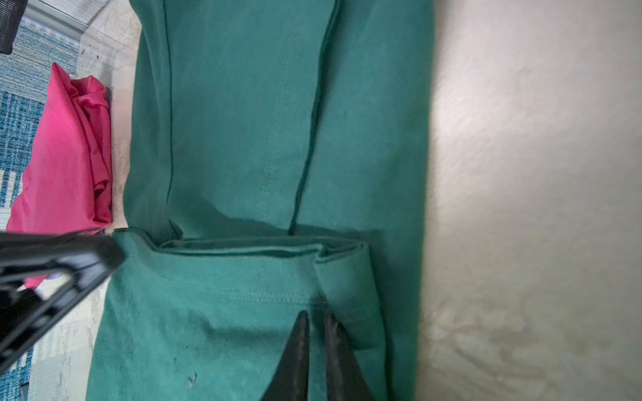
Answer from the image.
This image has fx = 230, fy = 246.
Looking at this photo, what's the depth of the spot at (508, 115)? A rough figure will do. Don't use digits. seven centimetres
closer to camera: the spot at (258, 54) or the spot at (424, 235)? the spot at (424, 235)
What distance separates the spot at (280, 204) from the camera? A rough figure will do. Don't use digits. eleven centimetres
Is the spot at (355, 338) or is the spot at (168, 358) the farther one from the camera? the spot at (168, 358)
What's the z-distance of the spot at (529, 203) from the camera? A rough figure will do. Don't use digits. seven centimetres
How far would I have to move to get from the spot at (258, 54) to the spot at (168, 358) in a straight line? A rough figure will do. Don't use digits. eighteen centimetres
